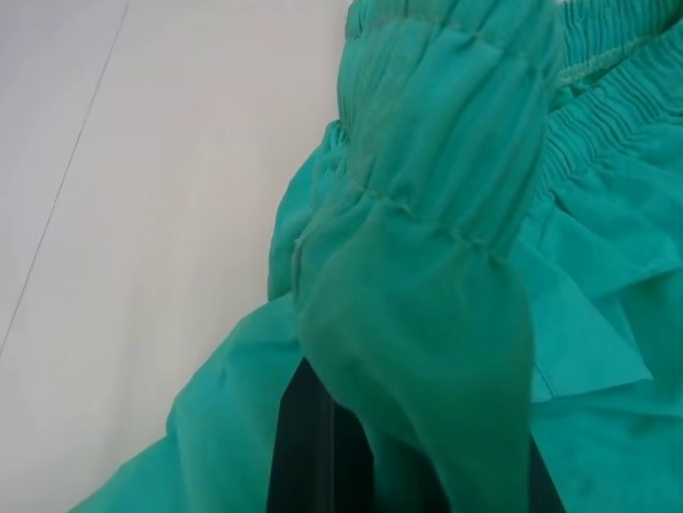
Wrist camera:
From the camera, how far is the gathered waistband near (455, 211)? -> In camera coordinates, the gathered waistband near (455, 211) has a depth of 63 millimetres.
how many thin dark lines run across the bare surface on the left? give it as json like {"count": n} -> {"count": 1}
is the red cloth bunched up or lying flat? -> the cloth is bunched up, but it's teal green, not red.
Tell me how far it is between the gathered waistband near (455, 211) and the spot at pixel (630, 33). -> The spot at pixel (630, 33) lies at a distance from the gathered waistband near (455, 211) of about 101 millimetres.
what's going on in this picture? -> a bunched-up teal green garment with a gathered elastic band lies on a pale surface, with part of it raised close to the camera over the dark gripper.
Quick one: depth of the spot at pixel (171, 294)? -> The spot at pixel (171, 294) appears at a camera distance of 212 millimetres.
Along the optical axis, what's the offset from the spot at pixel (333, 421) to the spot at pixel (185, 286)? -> Compared with the spot at pixel (333, 421), the spot at pixel (185, 286) is farther from the lens by 149 millimetres.
